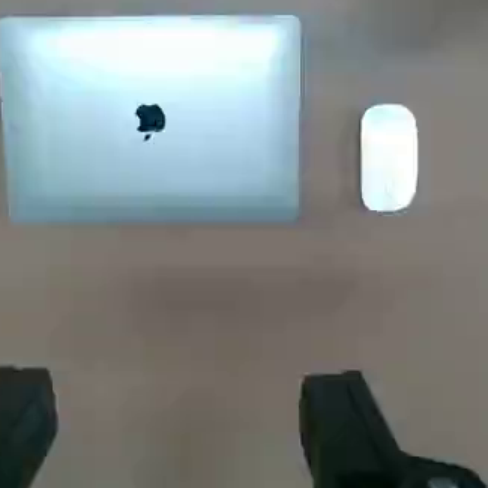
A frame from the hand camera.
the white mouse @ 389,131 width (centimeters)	5.8
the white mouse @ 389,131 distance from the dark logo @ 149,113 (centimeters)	24.8
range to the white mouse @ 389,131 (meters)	0.599
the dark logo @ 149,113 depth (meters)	0.594
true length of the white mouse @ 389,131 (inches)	4.4
